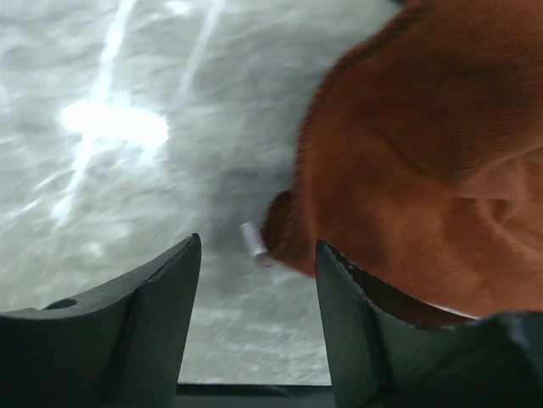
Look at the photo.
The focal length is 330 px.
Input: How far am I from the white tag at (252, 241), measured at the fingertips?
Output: Estimated at 0.022 metres.
